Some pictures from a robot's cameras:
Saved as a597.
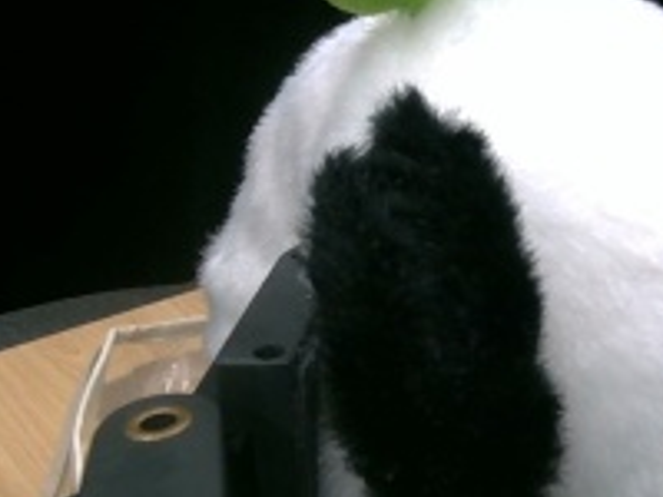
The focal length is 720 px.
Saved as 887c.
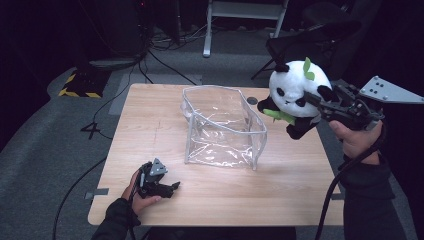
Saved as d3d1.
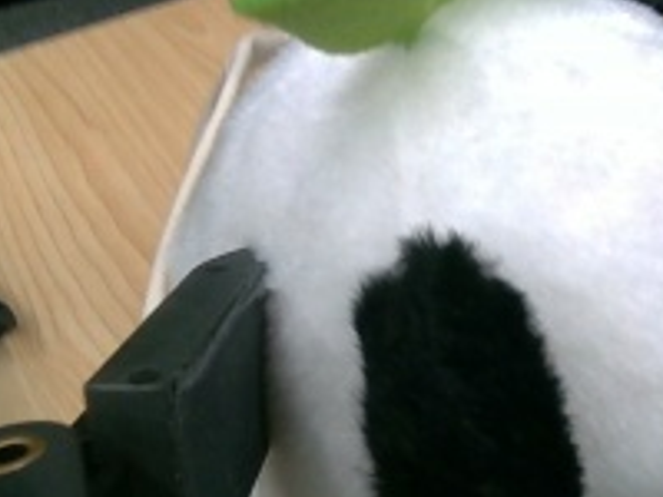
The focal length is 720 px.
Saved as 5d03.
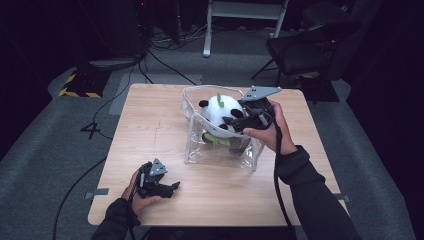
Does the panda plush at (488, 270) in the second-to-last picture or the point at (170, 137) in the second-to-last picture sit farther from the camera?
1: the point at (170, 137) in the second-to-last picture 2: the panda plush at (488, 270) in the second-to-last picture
1
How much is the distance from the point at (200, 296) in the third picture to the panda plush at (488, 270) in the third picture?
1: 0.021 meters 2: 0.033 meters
2
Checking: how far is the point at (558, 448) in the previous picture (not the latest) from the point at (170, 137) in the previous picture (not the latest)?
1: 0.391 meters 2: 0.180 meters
1
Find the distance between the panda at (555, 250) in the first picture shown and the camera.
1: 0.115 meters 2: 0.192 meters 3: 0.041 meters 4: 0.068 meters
4
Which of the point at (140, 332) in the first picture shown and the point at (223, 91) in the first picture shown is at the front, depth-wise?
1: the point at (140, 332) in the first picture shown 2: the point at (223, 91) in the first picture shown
1
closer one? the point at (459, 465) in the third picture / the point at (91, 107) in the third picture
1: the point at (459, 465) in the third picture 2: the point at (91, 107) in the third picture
1
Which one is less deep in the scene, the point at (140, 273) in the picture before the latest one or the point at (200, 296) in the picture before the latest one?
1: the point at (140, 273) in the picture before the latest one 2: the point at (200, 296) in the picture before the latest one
2
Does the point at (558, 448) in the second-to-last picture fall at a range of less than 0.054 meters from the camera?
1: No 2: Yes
1
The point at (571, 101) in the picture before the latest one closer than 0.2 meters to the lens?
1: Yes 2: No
1
